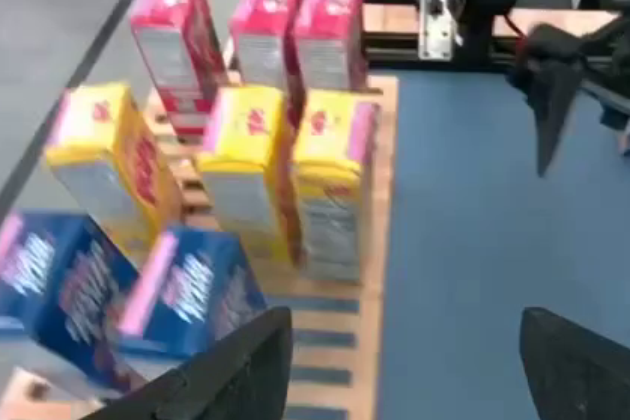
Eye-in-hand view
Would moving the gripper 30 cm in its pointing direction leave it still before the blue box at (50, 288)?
nope
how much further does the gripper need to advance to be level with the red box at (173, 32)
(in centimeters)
30.2 cm
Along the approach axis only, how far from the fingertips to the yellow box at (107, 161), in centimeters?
19.0 cm
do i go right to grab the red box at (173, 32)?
nope
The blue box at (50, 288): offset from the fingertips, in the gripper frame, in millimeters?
164 mm to the left; 46 mm down; 117 mm forward
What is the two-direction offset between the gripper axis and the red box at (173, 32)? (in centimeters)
15.5 cm to the left; 8.0 cm up
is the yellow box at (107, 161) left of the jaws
yep
